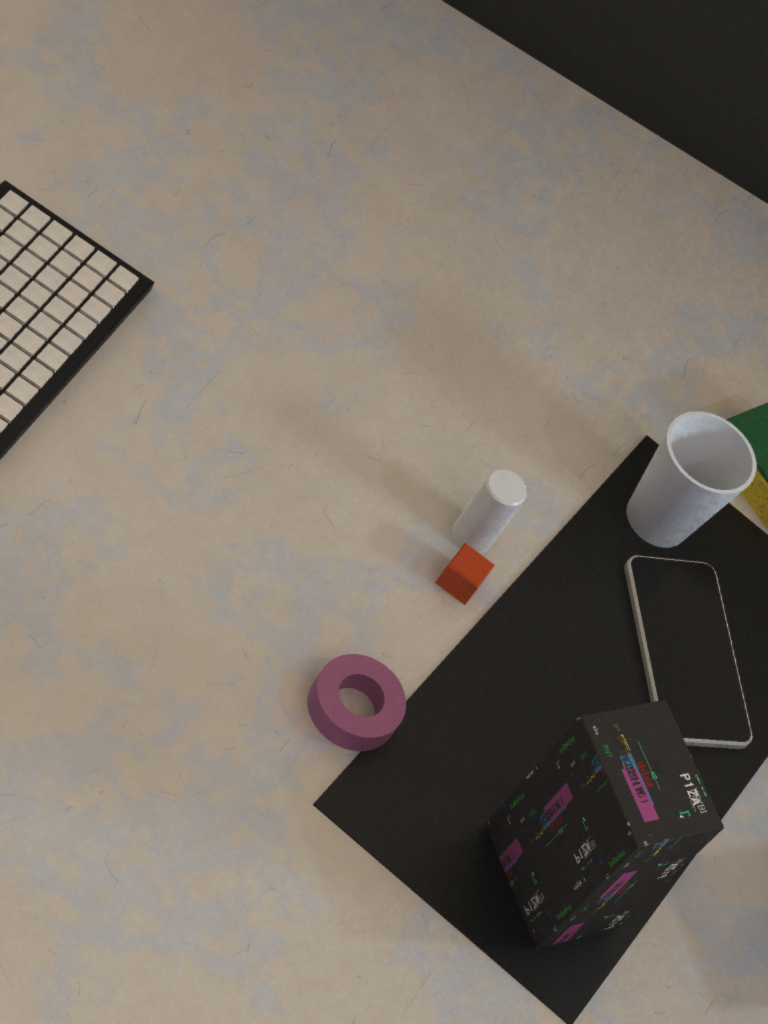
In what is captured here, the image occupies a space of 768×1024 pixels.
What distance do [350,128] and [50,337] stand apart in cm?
36.0

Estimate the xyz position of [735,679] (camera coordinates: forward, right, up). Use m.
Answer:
(1.721, 0.250, -0.119)

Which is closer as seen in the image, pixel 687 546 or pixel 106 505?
pixel 106 505

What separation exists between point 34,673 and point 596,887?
1.235ft

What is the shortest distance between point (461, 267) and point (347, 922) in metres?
0.570

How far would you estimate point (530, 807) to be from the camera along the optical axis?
153.6cm

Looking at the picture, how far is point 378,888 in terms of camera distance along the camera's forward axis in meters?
1.536

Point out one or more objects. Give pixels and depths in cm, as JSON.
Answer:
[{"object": "block", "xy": [464, 573], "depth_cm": 166.6}, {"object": "cup", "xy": [690, 478], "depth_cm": 170.0}]

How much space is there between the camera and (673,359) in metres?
1.889

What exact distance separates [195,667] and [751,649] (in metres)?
0.426

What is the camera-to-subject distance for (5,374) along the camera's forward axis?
64.20 inches

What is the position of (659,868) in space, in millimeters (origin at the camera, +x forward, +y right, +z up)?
(1492, 169, -219)

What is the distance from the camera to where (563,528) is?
1.752 m

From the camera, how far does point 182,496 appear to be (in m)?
1.649

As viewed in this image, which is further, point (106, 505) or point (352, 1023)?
point (106, 505)

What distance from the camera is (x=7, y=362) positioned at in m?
1.637

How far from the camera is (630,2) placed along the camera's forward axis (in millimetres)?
1949

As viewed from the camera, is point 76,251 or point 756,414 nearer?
point 76,251
